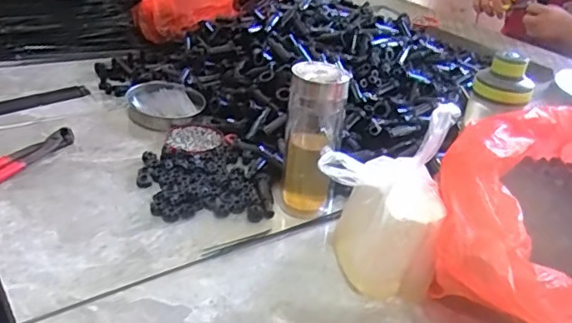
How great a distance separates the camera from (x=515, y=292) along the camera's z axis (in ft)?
1.523

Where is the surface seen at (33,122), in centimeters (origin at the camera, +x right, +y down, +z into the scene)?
(-37.3, -5.7, 82.3)

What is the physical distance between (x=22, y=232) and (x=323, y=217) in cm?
34.0

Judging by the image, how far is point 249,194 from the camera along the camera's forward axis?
684 millimetres

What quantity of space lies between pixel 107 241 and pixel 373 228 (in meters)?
0.286

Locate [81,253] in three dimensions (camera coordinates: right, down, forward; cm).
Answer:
(-21.5, 9.6, 58.3)

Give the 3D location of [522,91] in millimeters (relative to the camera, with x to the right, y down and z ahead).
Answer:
(283, -84, 666)

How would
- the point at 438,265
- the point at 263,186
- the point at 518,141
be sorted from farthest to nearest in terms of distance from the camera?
the point at 263,186 → the point at 518,141 → the point at 438,265

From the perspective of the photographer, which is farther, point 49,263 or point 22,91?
point 22,91

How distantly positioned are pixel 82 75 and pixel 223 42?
0.253m

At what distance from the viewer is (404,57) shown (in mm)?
1002

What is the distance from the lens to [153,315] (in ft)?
1.691

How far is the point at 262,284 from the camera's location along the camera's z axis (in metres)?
0.562

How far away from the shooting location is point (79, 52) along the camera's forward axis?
1.055 metres

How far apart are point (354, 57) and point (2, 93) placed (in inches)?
22.81

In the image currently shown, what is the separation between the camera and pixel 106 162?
740 millimetres

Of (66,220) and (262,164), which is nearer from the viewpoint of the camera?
(66,220)

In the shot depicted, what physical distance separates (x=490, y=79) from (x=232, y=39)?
47.9cm

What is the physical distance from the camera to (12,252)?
0.578 meters

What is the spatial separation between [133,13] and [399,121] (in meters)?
0.645

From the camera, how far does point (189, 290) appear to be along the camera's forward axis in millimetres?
547

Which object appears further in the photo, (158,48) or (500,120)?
(158,48)

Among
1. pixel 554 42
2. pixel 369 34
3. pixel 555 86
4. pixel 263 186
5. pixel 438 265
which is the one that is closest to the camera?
pixel 438 265
